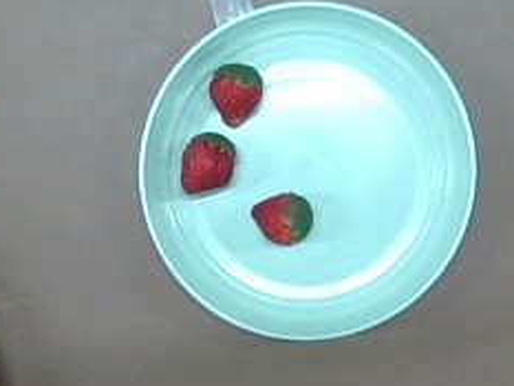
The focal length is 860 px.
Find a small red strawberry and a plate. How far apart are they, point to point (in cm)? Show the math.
Small red strawberry: at (237, 84), depth ≈ 49.7 cm
Plate: at (358, 126), depth ≈ 51.6 cm
Offset across the image ≈ 7.5 cm
Depth offset = 51.6 - 49.7 = 1.9 cm
Straight-line distance = √(offset across the image² + depth offset²) = √(7.5² + 1.9²) = 7.7 cm
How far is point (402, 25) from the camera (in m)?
0.51
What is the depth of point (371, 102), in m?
0.51
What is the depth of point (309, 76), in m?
0.51
